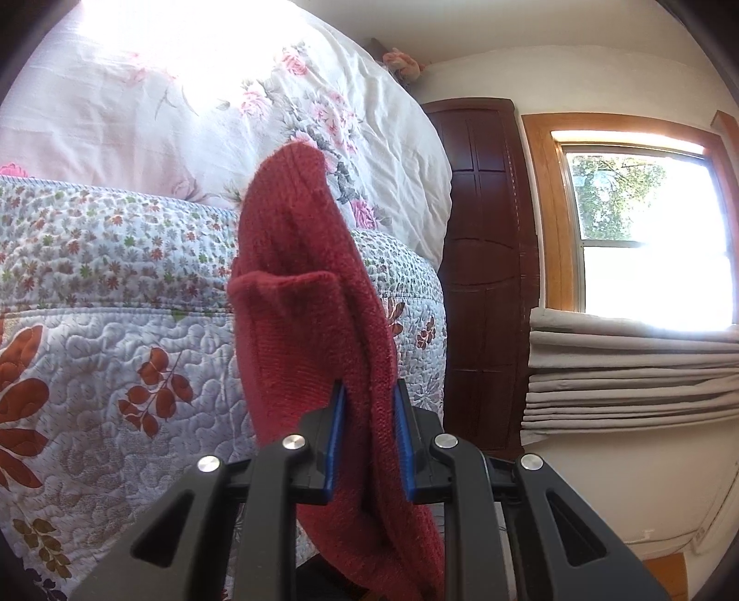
Prompt: Tell me how far into the scene point (383,213) sits, measured from the camera. In cm, please. A rough figure will do. Answer in a sentence.
Response: I'd estimate 80 centimeters.

Prompt: Is point (523,138) farther from the camera than point (374,245)?
Response: yes

Prompt: is the camera less than 50 centimeters away from point (133,271)
Response: yes

Prompt: I'd like the distance from the camera to point (523,211). In cm, please. A rough figure will do. Tell me briefly.
Response: Roughly 106 centimeters from the viewpoint.

Prompt: How far is point (374,245) to point (383,213) in cm? A rough figure will do. Tell me briefly.
Response: About 31 centimeters apart.

